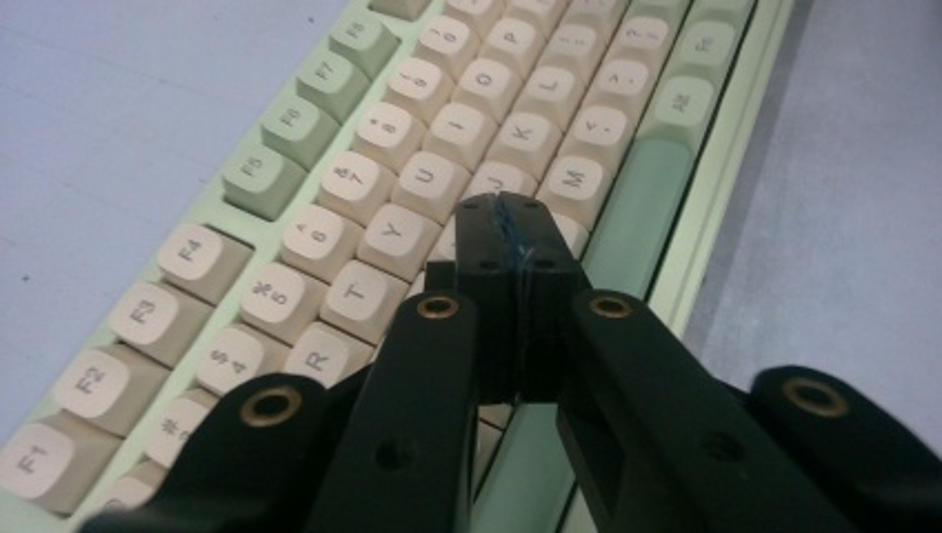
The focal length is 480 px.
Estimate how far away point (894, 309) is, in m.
0.131
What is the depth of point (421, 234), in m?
0.128
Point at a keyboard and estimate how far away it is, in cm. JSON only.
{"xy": [576, 103], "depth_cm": 14.3}
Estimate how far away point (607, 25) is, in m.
0.152
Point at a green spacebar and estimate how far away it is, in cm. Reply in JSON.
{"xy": [632, 229], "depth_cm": 12.2}
